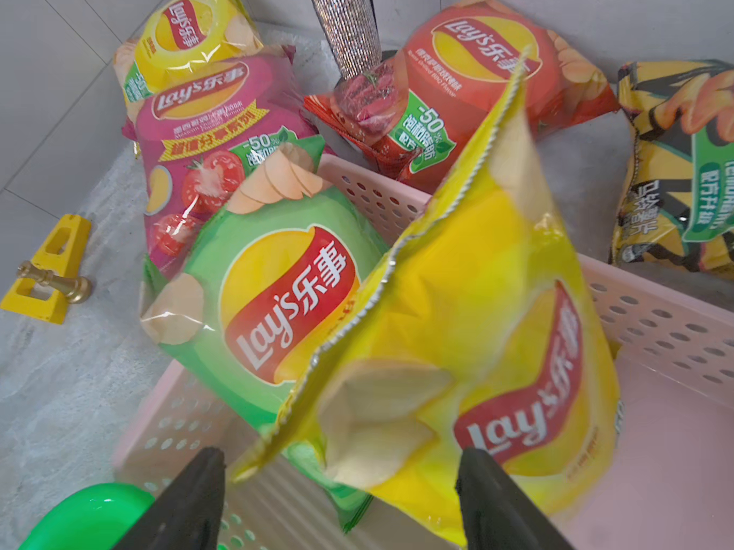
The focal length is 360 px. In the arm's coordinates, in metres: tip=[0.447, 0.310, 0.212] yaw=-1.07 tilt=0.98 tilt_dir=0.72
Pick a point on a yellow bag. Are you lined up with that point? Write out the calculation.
Yellow bag: pixel (465, 351)
Spot straight below the gripper: (369, 463)
Gap right in the image ≈ 0.035 m
Gap up in the image ≈ 0.029 m
Image right, in the arm's axes = (cos(yaw), sin(yaw)) = (cos(-1.07), sin(-1.07)) = (0.480, -0.877)
Image up, in the arm's axes = (-sin(yaw), cos(yaw)) = (0.877, 0.480)
Move = gap right · image right + gap up · image up = 0.035 · (0.480, -0.877) + 0.029 · (0.877, 0.480) = (0.042, -0.017) m
Goal = tip + move = (0.447, 0.310) + (0.042, -0.017) = (0.489, 0.293) m
Length of the move = √(0.042² + (-0.017)²) = 0.045 m
Lined up (within 0.02 m)? 0.045 ≥ 0.02, so no
